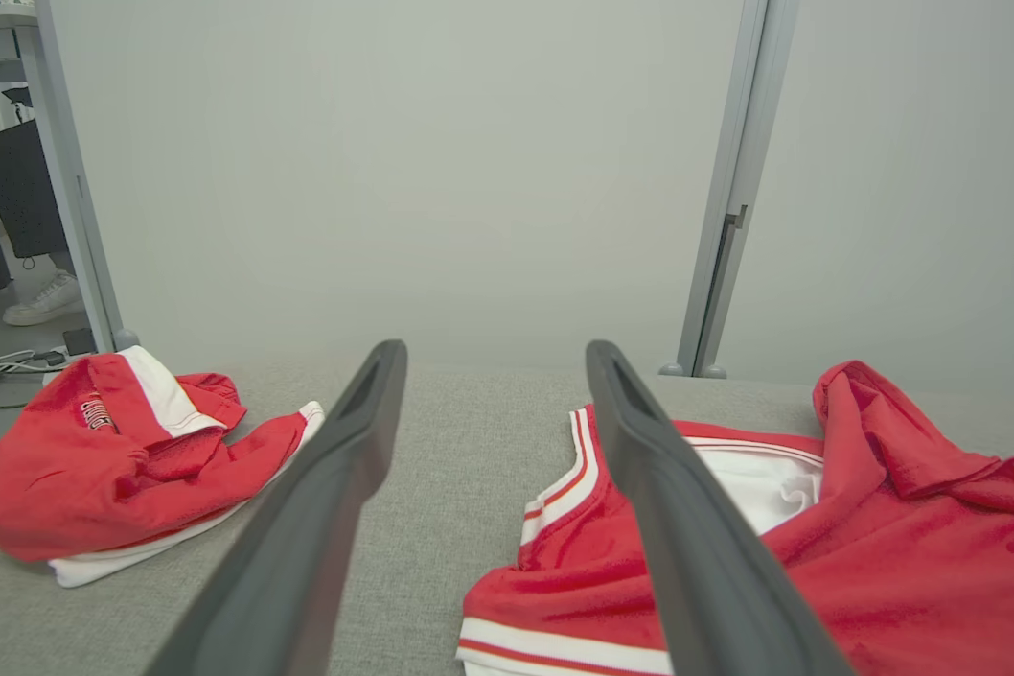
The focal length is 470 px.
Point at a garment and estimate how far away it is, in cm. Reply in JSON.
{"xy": [116, 473], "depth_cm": 23.9}
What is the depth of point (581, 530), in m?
0.259
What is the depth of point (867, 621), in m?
0.216
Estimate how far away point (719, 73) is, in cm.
60.9
